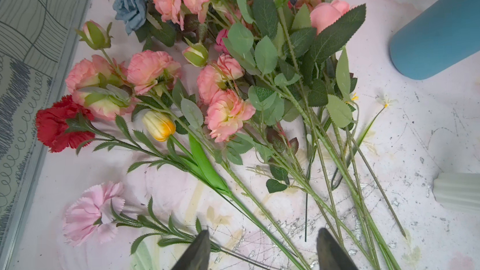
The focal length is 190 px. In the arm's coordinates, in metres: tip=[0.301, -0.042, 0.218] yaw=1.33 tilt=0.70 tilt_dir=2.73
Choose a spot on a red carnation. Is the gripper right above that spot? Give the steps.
Red carnation: at (51, 125)
Where the gripper would land: (244, 198)
Gap right in the image: about -0.228 m
Gap up in the image: about 0.086 m
Image right, in the arm's axes = (cos(yaw), sin(yaw)) = (cos(1.33), sin(1.33)) = (0.238, 0.971)
Image up, in the arm's axes = (-sin(yaw), cos(yaw)) = (-0.971, 0.238)
Move = gap right * image right + gap up * image up = -0.228 * (0.238, 0.971) + 0.086 * (-0.971, 0.238) = (-0.138, -0.201) m
Goal = tip + move = (0.301, -0.042) + (-0.138, -0.201) = (0.163, -0.243) m
Distance to move = sqrt((-0.138)^2 + (-0.201)^2) = 0.244 m
Lined up (within 0.02 m)? 0.244 >= 0.02, so no
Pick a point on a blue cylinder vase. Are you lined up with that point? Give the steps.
Blue cylinder vase: at (478, 3)
Where the gripper would land: (244, 198)
Gap right in the image: about 0.273 m
Gap up in the image: about 0.218 m
Image right, in the arm's axes = (cos(yaw), sin(yaw)) = (cos(1.33), sin(1.33)) = (0.238, 0.971)
Image up, in the arm's axes = (-sin(yaw), cos(yaw)) = (-0.971, 0.238)
Move = gap right * image right + gap up * image up = 0.273 * (0.238, 0.971) + 0.218 * (-0.971, 0.238) = (-0.147, 0.317) m
Goal = tip + move = (0.301, -0.042) + (-0.147, 0.317) = (0.154, 0.275) m
Distance to move = sqrt((-0.147)^2 + 0.317^2) = 0.349 m
Lined up (within 0.02 m)? 0.349 >= 0.02, so no
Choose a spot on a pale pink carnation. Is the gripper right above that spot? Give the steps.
Pale pink carnation: at (230, 110)
Where the gripper would land: (244, 198)
Gap right in the image: about -0.022 m
Gap up in the image: about 0.107 m
Image right, in the arm's axes = (cos(yaw), sin(yaw)) = (cos(1.33), sin(1.33)) = (0.238, 0.971)
Image up, in the arm's axes = (-sin(yaw), cos(yaw)) = (-0.971, 0.238)
Move = gap right * image right + gap up * image up = -0.022 * (0.238, 0.971) + 0.107 * (-0.971, 0.238) = (-0.109, 0.004) m
Goal = tip + move = (0.301, -0.042) + (-0.109, 0.004) = (0.192, -0.038) m
Distance to move = sqrt((-0.109)^2 + 0.004^2) = 0.109 m
Lined up (within 0.02 m)? 0.109 >= 0.02, so no
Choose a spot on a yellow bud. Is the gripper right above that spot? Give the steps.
Yellow bud: at (159, 124)
Where the gripper would land: (244, 198)
Gap right in the image: about -0.117 m
Gap up in the image: about 0.095 m
Image right, in the arm's axes = (cos(yaw), sin(yaw)) = (cos(1.33), sin(1.33)) = (0.238, 0.971)
Image up, in the arm's axes = (-sin(yaw), cos(yaw)) = (-0.971, 0.238)
Move = gap right * image right + gap up * image up = -0.117 * (0.238, 0.971) + 0.095 * (-0.971, 0.238) = (-0.120, -0.091) m
Goal = tip + move = (0.301, -0.042) + (-0.120, -0.091) = (0.181, -0.133) m
Distance to move = sqrt((-0.120)^2 + (-0.091)^2) = 0.151 m
Lined up (within 0.02 m)? 0.151 >= 0.02, so no
